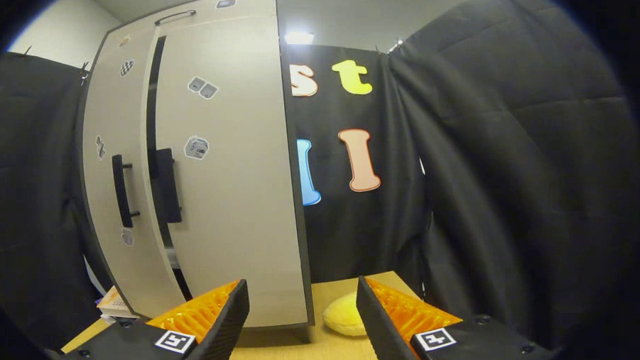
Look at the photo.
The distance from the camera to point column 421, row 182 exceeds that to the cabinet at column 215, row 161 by 0.631 m.
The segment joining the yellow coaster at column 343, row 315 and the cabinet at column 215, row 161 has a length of 0.526 m.
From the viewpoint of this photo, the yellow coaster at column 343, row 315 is 0.496 m away.
